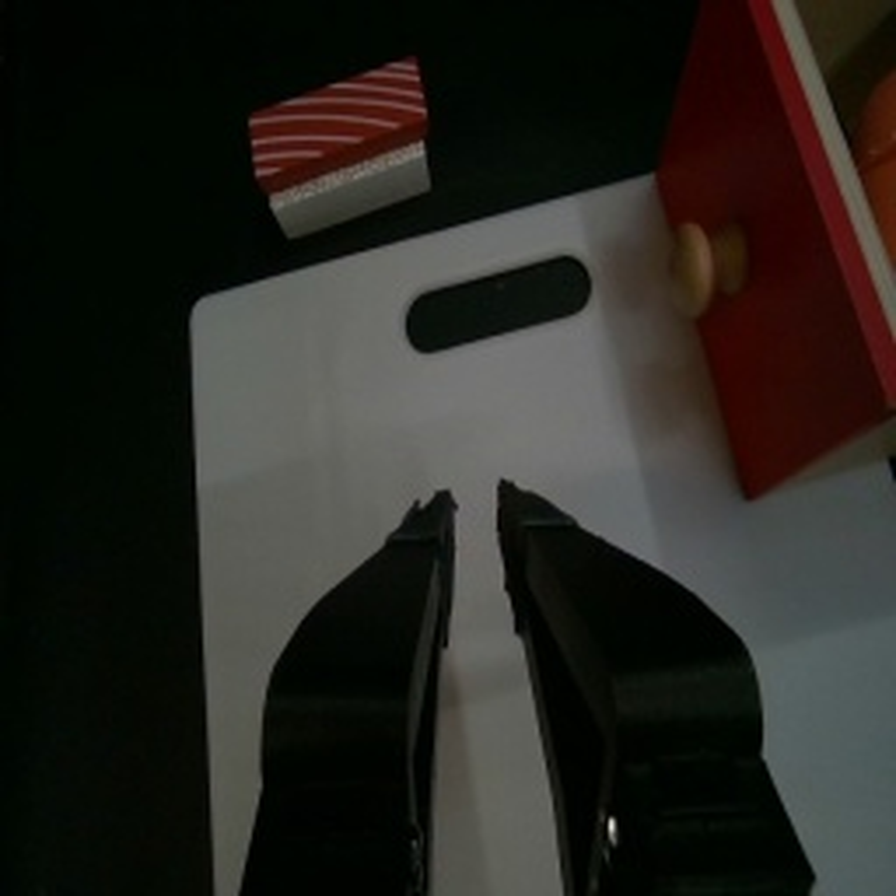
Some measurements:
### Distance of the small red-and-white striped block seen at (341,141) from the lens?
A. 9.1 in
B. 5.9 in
A. 9.1 in

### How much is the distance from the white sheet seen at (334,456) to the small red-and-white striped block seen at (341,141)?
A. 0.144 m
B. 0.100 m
B. 0.100 m

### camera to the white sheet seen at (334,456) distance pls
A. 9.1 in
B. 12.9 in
A. 9.1 in

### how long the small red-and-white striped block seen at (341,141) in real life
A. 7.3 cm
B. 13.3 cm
A. 7.3 cm

